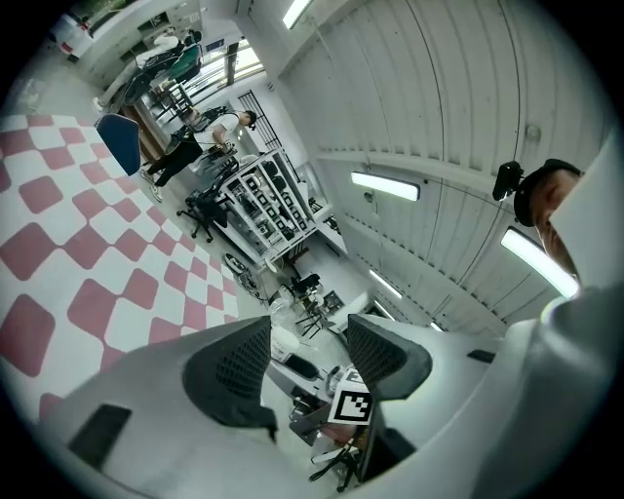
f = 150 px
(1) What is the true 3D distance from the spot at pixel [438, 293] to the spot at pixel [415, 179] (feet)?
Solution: 8.4 feet or so.
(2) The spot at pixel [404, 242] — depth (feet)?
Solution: The spot at pixel [404, 242] sits about 9.1 feet away.
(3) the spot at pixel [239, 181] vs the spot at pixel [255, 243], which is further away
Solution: That's the spot at pixel [255, 243].
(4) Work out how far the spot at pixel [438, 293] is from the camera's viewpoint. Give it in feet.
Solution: Depth: 8.4 feet.
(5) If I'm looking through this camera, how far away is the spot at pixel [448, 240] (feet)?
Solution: 5.7 feet from the camera.
